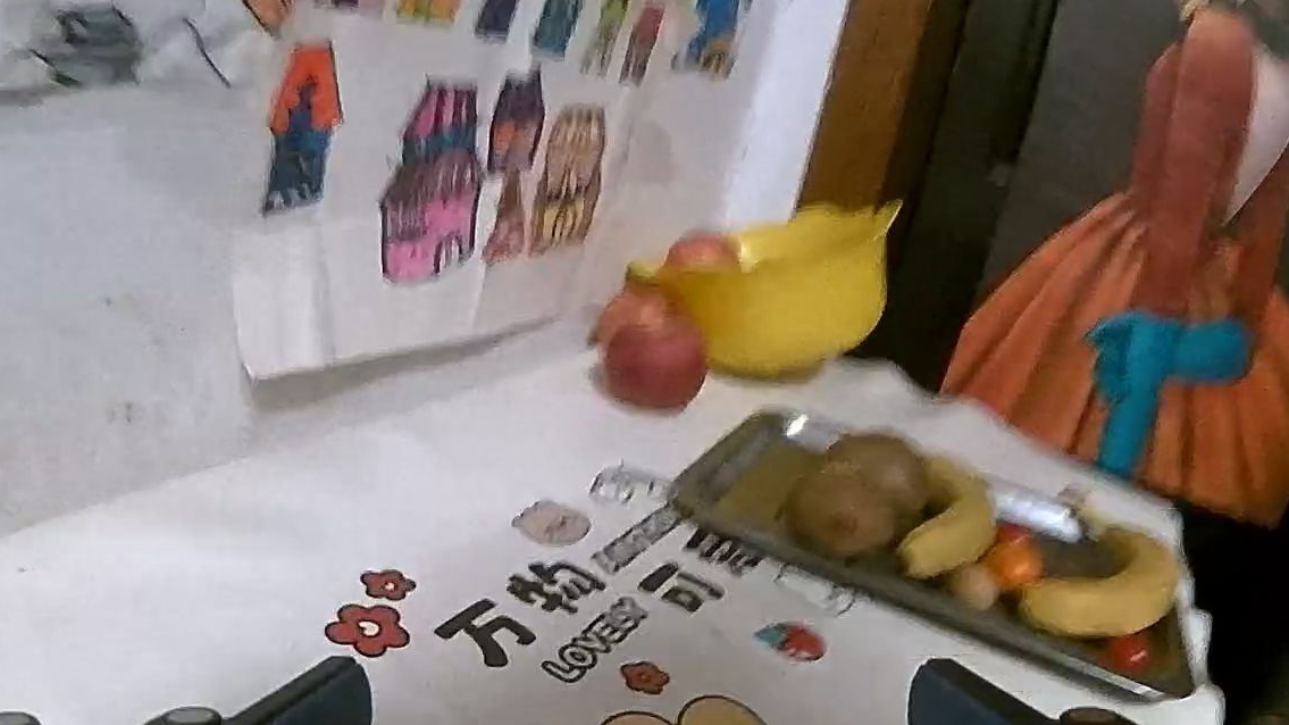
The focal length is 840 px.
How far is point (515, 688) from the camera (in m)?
0.291
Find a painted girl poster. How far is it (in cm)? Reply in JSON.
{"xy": [1146, 342], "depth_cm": 94.1}
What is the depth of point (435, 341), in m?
0.473
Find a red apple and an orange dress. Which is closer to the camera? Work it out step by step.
Red apple: at (654, 367), depth ≈ 54.0 cm
Orange dress: at (1229, 449), depth ≈ 96.2 cm
Comparison: 54.0 < 96.2
Answer: red apple
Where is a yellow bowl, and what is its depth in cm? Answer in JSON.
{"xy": [805, 290], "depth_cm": 59.2}
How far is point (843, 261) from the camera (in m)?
0.590
